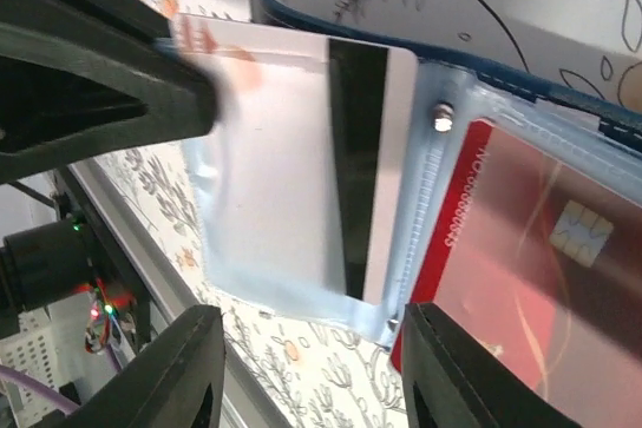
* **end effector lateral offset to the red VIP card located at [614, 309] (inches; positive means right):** 2.1
